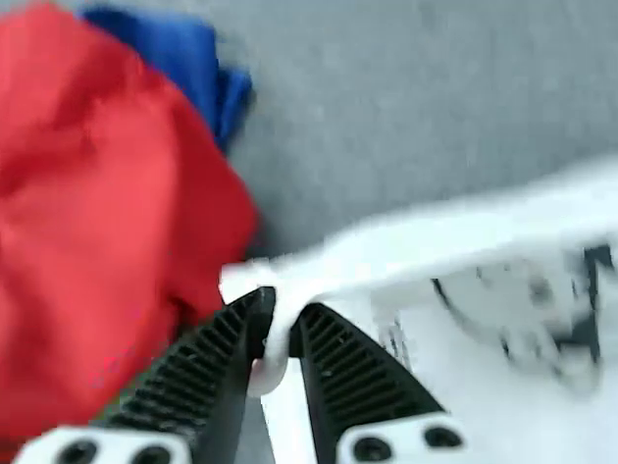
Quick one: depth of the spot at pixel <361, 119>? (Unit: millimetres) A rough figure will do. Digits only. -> 240
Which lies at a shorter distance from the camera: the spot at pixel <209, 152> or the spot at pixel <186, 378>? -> spot at pixel <186, 378>
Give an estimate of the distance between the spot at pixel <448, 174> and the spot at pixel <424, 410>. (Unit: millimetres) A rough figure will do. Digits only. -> 168
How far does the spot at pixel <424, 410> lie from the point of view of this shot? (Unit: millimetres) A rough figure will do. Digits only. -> 83
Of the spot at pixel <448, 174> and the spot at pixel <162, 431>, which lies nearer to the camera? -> spot at pixel <162, 431>
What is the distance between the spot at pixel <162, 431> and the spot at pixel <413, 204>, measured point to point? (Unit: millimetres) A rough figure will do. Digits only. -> 177
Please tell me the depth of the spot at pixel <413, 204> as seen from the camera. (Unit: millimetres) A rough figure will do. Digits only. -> 229
